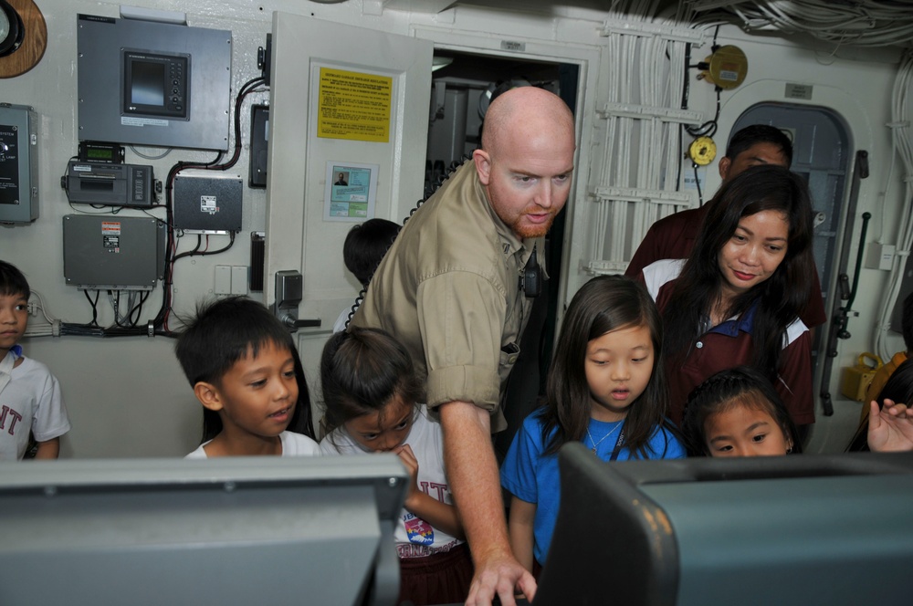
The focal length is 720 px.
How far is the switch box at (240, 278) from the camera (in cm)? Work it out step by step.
Edges: (240, 265), (239, 295)
True size ≈ 14.9 cm
Size in the image = √((240 − 239)² + (295 − 265)²) = 30 px
Distance = focal length × true size / size in the image = 720 × 14.9 / 30 = 357.6 cm
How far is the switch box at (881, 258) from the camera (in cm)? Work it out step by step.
Edges: (882, 242), (877, 270)
True size ≈ 16.7 cm
Size in the image = √((882 − 877)² + (270 − 242)²) = 28 px
Distance = focal length × true size / size in the image = 720 × 16.7 / 28 = 429.4 cm
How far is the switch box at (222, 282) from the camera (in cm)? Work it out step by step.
Edges: (223, 265), (222, 295)
True size ≈ 15.0 cm
Size in the image = √((223 − 222)² + (295 − 265)²) = 30 px
Distance = focal length × true size / size in the image = 720 × 15.0 / 30 = 360.0 cm
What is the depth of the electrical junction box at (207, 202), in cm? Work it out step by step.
Edges: (172, 202), (243, 202)
True size ≈ 35.1 cm
Size in the image = 243 − 172 = 71 px
Distance = focal length × true size / size in the image = 720 × 35.1 / 71 = 355.9 cm
